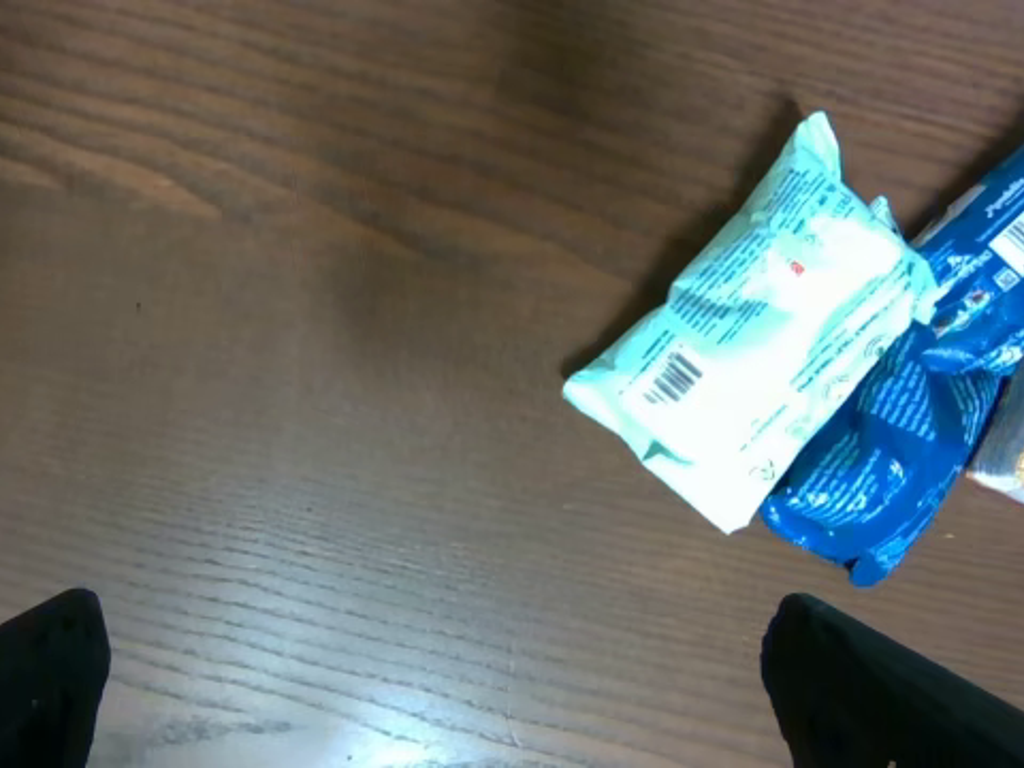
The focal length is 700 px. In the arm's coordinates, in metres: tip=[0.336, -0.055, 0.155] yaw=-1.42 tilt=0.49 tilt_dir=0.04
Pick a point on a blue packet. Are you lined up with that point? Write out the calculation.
Blue packet: at (1012, 248)
Going straight down, the gripper lands at: (403, 488)
Gap right in the picture ≈ 0.211 m
Gap up in the picture ≈ 0.088 m
Picture right, in the arm's axes = (cos(yaw), sin(yaw)) = (cos(-1.42), sin(-1.42)) = (0.150, -0.989)
Picture up, in the arm's axes = (-sin(yaw), cos(yaw)) = (0.989, 0.150)
Move = gap right · picture right + gap up · picture up = 0.211 · (0.150, -0.989) + 0.088 · (0.989, 0.150) = (0.119, -0.195) m
Goal = tip + move = (0.336, -0.055) + (0.119, -0.195) = (0.455, -0.250) m
Length of the move = √(0.119² + (-0.195)²) = 0.228 m
Lined up (within 0.02 m)? 0.228 ≥ 0.02, so no
